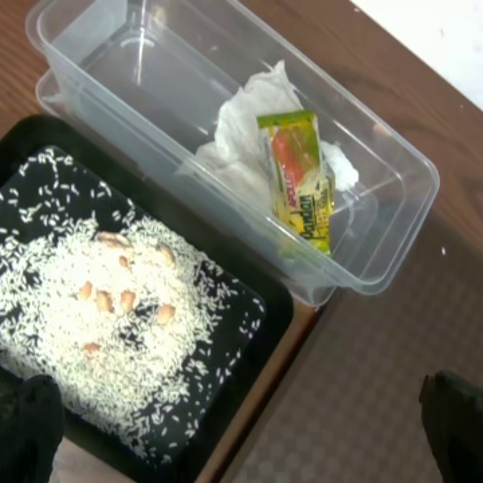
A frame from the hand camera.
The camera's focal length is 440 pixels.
Say how far the tool tip is from the yellow snack wrapper seen at column 303, row 180. Measure in millimeters. Answer in JSON. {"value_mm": 320}
How much more must the gripper move forward for its fingers to be level with the white tissue seen at column 231, row 156 in millimeters? Answer in JSON. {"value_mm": 328}
Which direction and how far sideways to align the fingertips with the white tissue seen at column 231, row 156 in millimeters? Answer in JSON. Positive means right. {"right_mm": -8}
